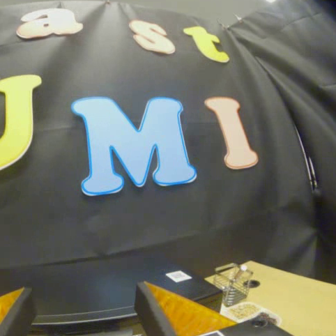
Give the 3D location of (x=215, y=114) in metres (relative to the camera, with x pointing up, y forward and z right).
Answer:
(0.233, 0.855, 0.200)

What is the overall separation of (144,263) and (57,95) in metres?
0.574

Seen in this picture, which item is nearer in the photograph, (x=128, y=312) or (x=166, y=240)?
(x=128, y=312)

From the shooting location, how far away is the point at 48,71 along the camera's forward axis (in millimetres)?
588

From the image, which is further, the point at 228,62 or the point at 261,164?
the point at 228,62

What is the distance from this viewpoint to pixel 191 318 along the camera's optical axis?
0.094 m

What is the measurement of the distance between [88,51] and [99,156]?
18.30 inches

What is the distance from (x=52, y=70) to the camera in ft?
1.951

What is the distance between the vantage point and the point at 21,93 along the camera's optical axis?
523 millimetres

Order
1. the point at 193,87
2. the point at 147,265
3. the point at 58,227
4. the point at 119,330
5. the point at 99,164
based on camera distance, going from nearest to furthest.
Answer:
the point at 119,330 < the point at 147,265 < the point at 58,227 < the point at 99,164 < the point at 193,87

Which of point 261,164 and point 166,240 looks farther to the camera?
point 261,164

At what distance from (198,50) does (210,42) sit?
197mm

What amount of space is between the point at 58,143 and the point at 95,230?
29.0cm

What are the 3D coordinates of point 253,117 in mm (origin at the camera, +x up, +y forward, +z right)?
(266, 986, 426)

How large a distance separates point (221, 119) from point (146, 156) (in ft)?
1.298

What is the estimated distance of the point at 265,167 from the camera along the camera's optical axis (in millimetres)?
917

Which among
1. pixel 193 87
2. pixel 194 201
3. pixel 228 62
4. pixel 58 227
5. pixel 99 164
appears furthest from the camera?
pixel 228 62

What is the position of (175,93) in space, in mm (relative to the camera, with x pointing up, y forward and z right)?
(309, 793, 47)

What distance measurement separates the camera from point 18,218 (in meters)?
0.454

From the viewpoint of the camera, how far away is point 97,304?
233 mm

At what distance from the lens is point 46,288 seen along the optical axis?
0.268 m

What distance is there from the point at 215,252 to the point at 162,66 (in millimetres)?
782

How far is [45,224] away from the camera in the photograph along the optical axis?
485mm
